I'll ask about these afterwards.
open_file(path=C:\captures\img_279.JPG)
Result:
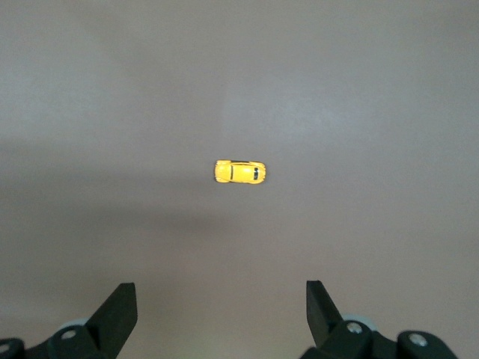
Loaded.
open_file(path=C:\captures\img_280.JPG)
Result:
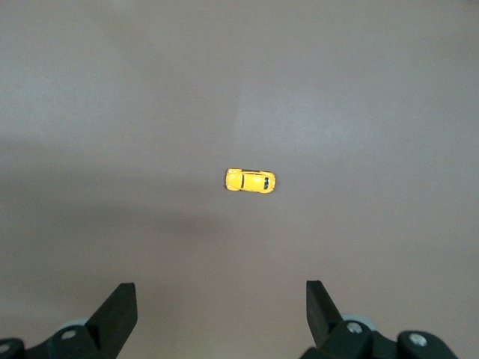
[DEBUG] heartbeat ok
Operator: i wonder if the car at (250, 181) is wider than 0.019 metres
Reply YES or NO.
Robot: YES
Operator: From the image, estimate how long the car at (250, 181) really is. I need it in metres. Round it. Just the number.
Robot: 0.11
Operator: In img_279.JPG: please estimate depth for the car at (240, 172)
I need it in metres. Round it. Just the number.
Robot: 0.59
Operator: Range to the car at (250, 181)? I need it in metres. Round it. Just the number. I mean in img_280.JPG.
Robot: 0.60
